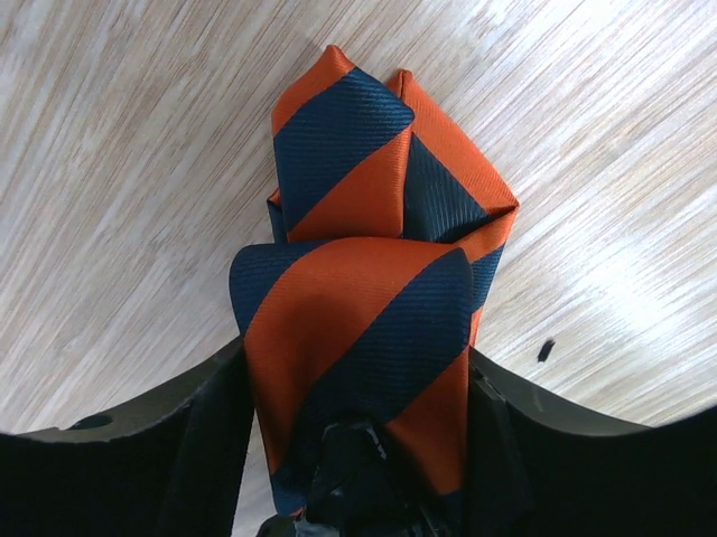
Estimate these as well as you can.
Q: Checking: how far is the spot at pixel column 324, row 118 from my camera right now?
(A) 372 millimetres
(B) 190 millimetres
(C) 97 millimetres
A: (C) 97 millimetres
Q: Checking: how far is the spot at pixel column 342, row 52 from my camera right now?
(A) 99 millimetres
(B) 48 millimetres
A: (A) 99 millimetres
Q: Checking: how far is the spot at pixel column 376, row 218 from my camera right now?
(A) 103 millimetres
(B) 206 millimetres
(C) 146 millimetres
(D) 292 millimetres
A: (A) 103 millimetres
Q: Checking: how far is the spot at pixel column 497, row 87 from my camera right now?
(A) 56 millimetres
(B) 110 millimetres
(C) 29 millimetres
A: (B) 110 millimetres
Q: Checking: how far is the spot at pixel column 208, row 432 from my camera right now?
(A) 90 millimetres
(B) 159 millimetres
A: (A) 90 millimetres
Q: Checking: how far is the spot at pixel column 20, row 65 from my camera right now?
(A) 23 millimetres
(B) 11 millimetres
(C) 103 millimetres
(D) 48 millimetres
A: (C) 103 millimetres
